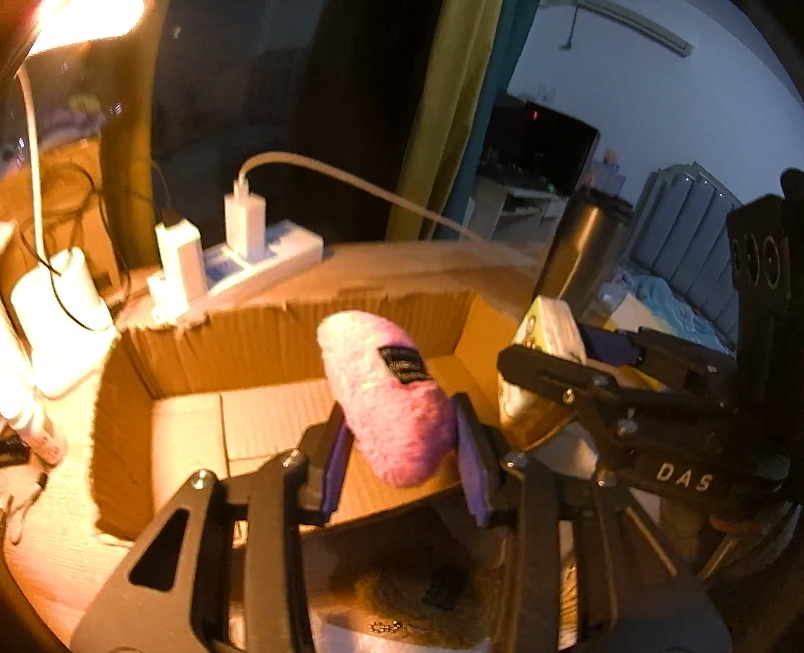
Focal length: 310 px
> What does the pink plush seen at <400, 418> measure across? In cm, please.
3.2 cm.
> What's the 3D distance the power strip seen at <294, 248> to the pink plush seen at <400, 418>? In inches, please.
10.6 in.
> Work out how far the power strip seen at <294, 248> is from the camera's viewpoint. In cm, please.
31.0 cm.
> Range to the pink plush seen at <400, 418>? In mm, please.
91 mm.
